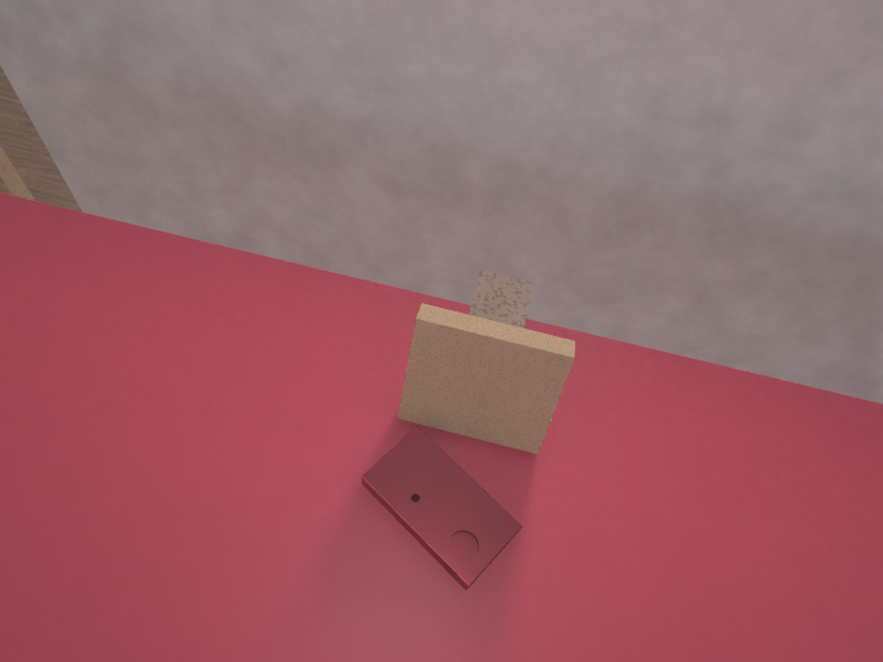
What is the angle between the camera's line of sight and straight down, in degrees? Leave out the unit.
32
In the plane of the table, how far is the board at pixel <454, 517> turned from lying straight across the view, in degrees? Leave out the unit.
44
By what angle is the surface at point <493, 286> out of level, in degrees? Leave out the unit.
0
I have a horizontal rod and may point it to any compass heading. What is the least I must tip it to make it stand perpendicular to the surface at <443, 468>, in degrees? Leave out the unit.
90
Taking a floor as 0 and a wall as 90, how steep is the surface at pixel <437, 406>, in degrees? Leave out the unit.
67
